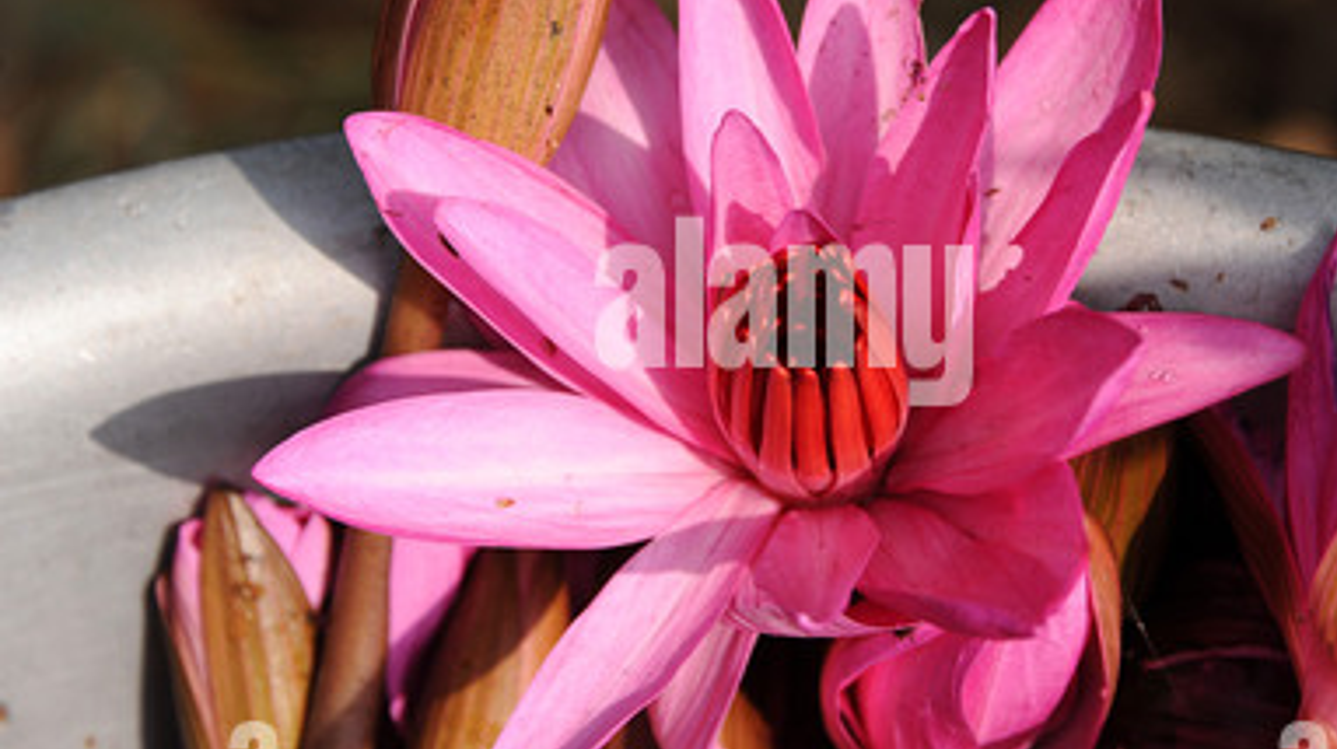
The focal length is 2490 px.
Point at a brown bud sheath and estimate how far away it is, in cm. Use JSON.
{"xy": [239, 673], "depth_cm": 39.3}
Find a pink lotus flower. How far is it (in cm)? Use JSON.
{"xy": [775, 435], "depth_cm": 34.6}
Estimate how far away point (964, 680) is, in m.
0.357
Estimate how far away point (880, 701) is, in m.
0.370
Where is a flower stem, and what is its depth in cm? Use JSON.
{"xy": [358, 631], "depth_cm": 39.0}
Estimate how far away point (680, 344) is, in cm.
36.1
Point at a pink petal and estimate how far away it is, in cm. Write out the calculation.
Position in the image: (491, 470)
Endpoints: (260, 463), (719, 477)
Apparent size = sqrt((719 - 260)^2 + (477 - 463)^2) = 459 px
Physical size: about 6.4 cm
Distance = focal length * physical size / apparent size = 2490 * 6.4 / 459 = 34.7 cm
